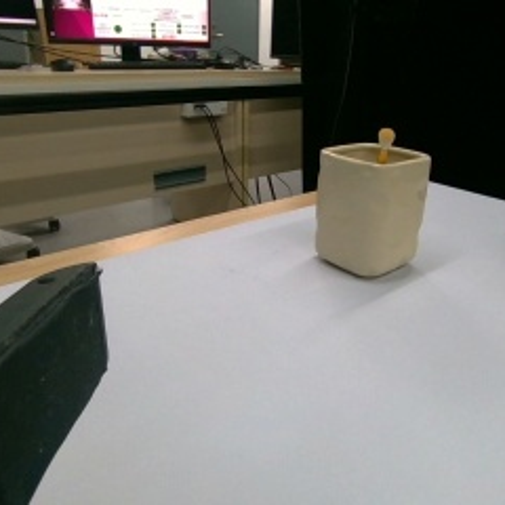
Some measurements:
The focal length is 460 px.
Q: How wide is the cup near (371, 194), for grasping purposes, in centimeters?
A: ~9.8 centimeters.
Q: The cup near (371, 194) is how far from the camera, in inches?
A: ~15.1 inches.
